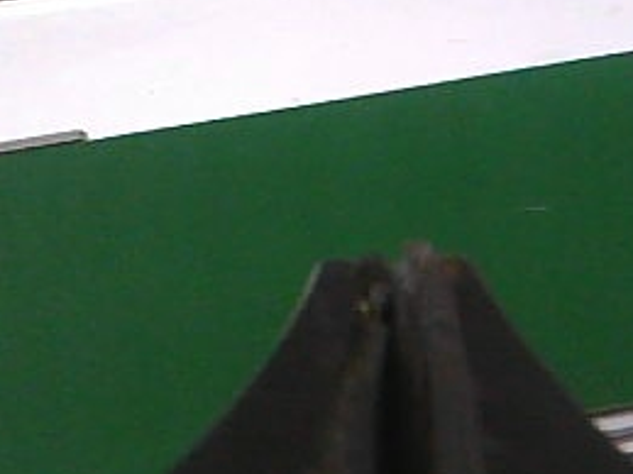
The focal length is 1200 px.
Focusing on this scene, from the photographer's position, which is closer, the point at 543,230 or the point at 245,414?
the point at 245,414

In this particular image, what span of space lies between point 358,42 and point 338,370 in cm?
49.3

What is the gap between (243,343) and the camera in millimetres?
374

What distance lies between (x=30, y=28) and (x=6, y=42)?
0.58 inches

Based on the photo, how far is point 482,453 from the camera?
81mm

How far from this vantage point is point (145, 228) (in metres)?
0.413

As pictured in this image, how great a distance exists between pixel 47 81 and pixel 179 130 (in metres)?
0.165

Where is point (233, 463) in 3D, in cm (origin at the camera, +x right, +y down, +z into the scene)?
(-0.5, 1.5, 8.3)

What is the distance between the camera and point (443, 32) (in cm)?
57.3

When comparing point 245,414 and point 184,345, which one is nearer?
point 245,414

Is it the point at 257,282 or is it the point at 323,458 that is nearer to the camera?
the point at 323,458

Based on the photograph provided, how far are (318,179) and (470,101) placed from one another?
65mm

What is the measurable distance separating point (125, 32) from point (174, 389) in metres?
0.284

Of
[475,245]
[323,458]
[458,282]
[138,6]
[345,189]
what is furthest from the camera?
[138,6]

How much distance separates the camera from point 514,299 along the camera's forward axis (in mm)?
372

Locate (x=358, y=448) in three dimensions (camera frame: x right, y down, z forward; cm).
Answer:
(0.3, 1.5, 8.8)

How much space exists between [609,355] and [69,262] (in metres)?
0.176

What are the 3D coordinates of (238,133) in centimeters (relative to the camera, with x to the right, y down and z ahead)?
(-2.9, -3.8, 43.9)

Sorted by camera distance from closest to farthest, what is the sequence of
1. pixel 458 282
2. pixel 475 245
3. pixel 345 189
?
pixel 458 282, pixel 475 245, pixel 345 189

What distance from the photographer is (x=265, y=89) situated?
56.1cm

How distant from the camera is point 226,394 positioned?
363 millimetres

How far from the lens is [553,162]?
1.341 feet

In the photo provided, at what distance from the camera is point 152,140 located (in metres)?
0.441
